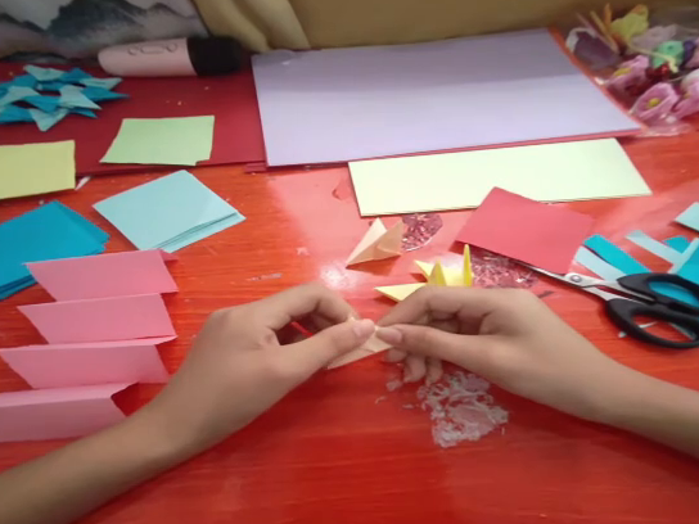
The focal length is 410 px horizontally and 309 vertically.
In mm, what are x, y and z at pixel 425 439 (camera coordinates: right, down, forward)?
(38, 118, 190)

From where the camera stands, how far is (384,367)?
0.710 ft

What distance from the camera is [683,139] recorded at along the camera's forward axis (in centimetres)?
36.9

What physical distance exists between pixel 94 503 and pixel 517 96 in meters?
0.491

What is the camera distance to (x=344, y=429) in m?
0.192

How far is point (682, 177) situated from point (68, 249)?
45.0 centimetres

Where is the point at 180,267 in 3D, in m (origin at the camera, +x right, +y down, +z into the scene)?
(-0.113, 0.006, 0.268)

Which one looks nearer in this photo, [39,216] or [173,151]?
[39,216]

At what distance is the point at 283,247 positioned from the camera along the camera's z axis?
0.913 ft

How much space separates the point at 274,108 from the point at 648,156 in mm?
305

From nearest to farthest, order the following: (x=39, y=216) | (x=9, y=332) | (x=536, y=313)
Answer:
(x=536, y=313) < (x=9, y=332) < (x=39, y=216)

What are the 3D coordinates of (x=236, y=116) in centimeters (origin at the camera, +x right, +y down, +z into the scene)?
(-10.1, -16.6, 38.5)

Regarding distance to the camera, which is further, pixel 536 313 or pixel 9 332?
pixel 9 332

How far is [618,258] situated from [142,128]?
1.281ft

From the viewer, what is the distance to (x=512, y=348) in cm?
17.3

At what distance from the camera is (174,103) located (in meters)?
0.398

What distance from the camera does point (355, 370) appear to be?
215 millimetres

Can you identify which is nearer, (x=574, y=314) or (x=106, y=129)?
(x=574, y=314)

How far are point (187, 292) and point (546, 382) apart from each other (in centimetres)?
21.0

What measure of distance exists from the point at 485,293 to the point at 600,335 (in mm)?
108

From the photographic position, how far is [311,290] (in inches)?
7.33

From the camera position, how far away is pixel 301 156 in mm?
341

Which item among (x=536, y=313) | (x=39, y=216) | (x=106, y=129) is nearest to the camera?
(x=536, y=313)
